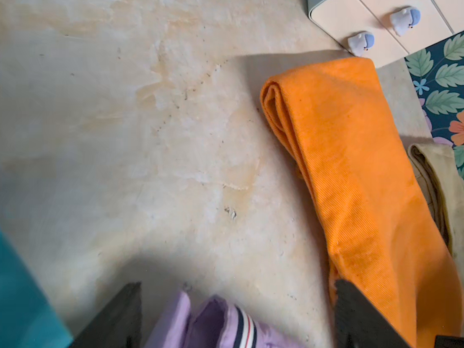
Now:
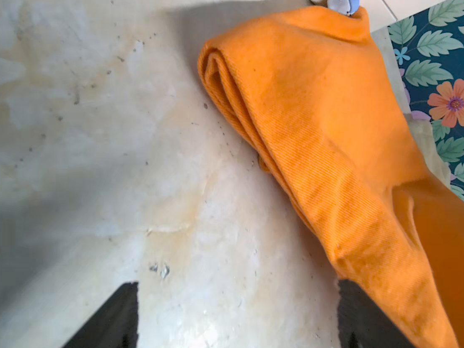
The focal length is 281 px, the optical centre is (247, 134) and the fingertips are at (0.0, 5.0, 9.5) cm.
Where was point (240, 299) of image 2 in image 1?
[282, 250]
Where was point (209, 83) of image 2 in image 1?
[267, 106]
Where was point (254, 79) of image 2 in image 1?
[299, 106]
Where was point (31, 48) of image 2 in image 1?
[164, 66]
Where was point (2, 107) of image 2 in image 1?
[152, 97]
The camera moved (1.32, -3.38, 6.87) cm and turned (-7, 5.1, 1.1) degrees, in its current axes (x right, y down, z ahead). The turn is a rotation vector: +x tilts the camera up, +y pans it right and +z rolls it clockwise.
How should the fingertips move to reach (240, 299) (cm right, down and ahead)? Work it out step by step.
Same point in image 1: (282, 250)
Lens distortion: small
With the camera's turn undone = (282, 250) rotated by (7, -5.1, -1.1) degrees = (258, 210)
Parallax in y = 210 - 299 = -89 px
Pixels from centre = 210 - 134 = 76 px
Depth = (focal length × move down - pixels from centre × move ahead) / parallax = (281 × (-3.38) - 76 × 6.87) / (-89) = (-949.78 - 522.12) / (-89) = -1471.9 / (-89) = 16.5 cm
Right of the camera ≈ -0.4 cm
Down from the camera ≈ 9.1 cm
Offset = (right, down, depth) - fingertips = (-0.4, 9.1, 16.5) - (0.0, 5.0, 9.5) = (-0.4, 4.1, 7.0) cm
Between the fingers? no
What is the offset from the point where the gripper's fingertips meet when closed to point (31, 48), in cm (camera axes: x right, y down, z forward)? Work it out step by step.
Same point in image 1: (164, 66)
Lens distortion: small
With the camera's turn undone = (164, 66) rotated by (7, -5.1, -1.1) degrees = (130, 27)
Parallax in x = 130 - 31 = 99 px
Pixels from centre = 130 - 247 = -117 px
Depth = (focal length × move right - pixels from centre × move ahead) / parallax = (281 × 1.32 - (-117) × 6.87) / 99 = (370.92 - (-803.79)) / 99 = 1174.71 / 99 = 11.9 cm
Right of the camera ≈ -9.1 cm
Down from the camera ≈ -3.4 cm
Offset = (right, down, depth) - fingertips = (-9.1, -3.4, 11.9) - (0.0, 5.0, 9.5) = (-9.1, -8.4, 2.4) cm
Between the fingers? no
